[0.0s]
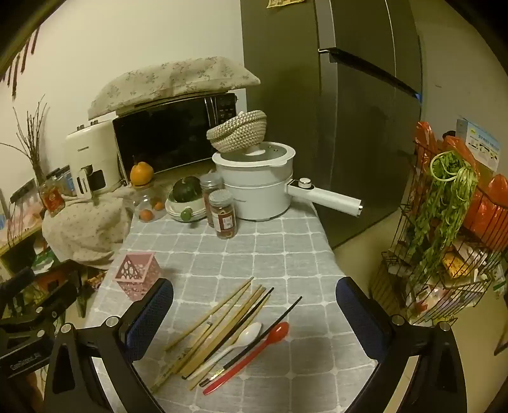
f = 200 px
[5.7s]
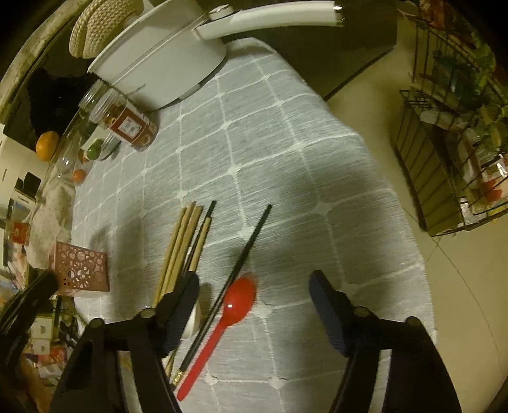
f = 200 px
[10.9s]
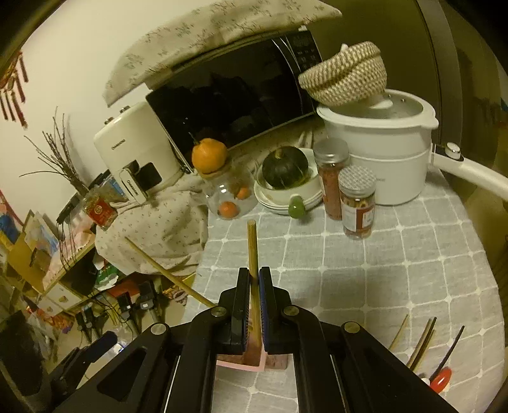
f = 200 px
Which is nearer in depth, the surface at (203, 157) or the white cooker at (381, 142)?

The white cooker at (381, 142).

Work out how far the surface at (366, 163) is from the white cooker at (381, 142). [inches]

1.9 in.

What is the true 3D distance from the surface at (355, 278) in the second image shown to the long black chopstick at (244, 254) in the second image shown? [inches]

3.8 in.

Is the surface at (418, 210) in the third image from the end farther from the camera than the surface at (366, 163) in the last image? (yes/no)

Yes.

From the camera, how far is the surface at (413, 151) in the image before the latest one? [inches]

12.0 in.

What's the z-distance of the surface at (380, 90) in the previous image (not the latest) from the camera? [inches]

19.1 in.

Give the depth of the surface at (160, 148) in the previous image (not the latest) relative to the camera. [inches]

10.2 in.

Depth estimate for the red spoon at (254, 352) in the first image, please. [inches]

10.5 in.

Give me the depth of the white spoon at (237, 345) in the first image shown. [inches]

11.1 in.

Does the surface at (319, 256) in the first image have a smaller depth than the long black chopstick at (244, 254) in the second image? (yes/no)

No.

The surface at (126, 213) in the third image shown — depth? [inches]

22.1 in.

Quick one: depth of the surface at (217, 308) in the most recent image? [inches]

3.2 in.

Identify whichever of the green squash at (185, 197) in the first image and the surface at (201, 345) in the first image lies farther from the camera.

The green squash at (185, 197) in the first image.

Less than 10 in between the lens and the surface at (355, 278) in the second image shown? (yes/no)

Yes.

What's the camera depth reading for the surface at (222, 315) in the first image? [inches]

13.1 in.

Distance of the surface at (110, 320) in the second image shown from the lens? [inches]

8.6 in.

